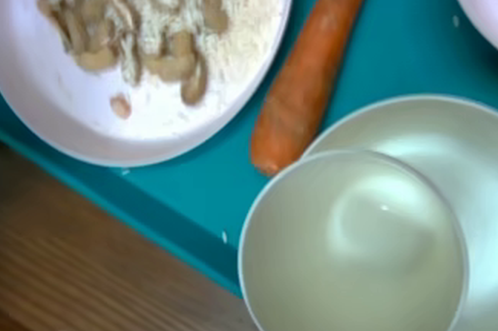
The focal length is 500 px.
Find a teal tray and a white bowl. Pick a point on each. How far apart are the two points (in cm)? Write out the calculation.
Teal tray: at (417, 51), depth ≈ 23.3 cm
White bowl: at (353, 255), depth ≈ 18.8 cm
Difference across the image ≈ 9.8 cm
Depth difference = 23.3 - 18.8 = 4.5 cm
Distance = sqrt(difference across the image^2 + depth difference^2) = sqrt(9.8^2 + 4.5^2) = 10.8 cm
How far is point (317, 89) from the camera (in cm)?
22.6
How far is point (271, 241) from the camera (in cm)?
17.8
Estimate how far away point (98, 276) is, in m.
0.298
